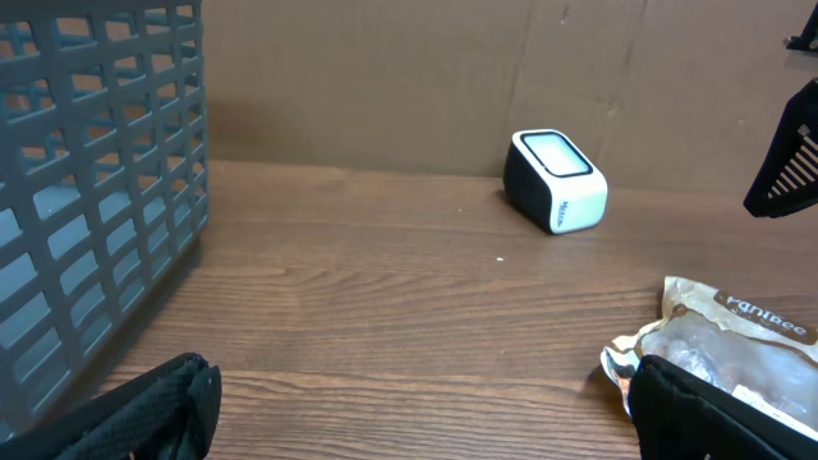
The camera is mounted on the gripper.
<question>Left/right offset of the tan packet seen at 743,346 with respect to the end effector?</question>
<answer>25.2 cm right</answer>
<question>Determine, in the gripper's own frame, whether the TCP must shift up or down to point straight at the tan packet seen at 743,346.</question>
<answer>down</answer>
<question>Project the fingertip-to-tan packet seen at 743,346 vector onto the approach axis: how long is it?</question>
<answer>about 17.0 cm</answer>
